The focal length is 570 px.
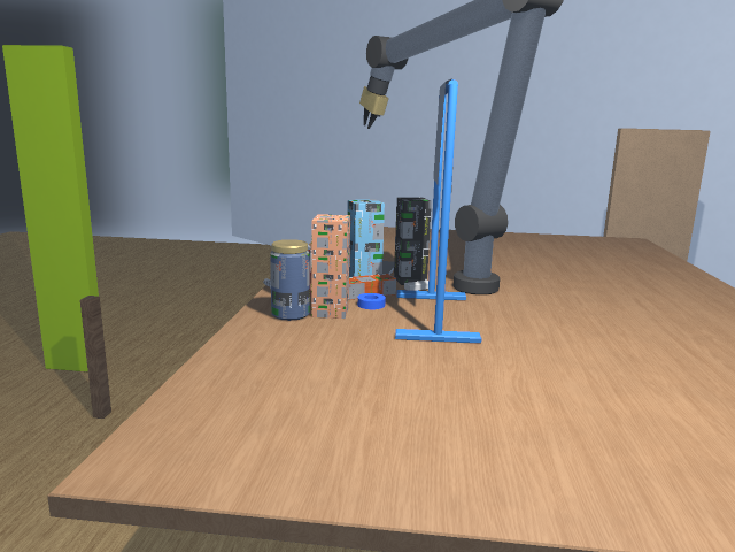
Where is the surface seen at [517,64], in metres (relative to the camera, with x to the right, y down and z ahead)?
(0.312, -0.439, 1.185)

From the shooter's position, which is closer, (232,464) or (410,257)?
(232,464)

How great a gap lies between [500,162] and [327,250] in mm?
448

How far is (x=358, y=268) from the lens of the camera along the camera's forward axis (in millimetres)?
1381

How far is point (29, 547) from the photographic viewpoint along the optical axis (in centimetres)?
176.4

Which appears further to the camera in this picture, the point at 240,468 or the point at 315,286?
the point at 315,286

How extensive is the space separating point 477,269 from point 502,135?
31.8cm

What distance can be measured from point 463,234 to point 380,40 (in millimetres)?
633

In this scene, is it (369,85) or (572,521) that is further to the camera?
(369,85)

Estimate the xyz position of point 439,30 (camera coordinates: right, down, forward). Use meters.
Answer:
(0.175, -0.596, 1.382)

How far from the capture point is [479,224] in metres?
1.308

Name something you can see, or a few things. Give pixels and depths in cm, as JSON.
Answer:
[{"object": "box", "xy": [411, 239], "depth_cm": 139.7}, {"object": "jar", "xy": [289, 280], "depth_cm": 112.5}]

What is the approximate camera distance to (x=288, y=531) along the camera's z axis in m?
0.587

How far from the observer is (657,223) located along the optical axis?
2329mm

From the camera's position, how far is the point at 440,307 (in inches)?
41.41

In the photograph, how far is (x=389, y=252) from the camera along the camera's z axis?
177.5 cm

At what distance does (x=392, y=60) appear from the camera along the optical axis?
1606 millimetres

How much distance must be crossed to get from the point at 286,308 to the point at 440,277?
319 mm
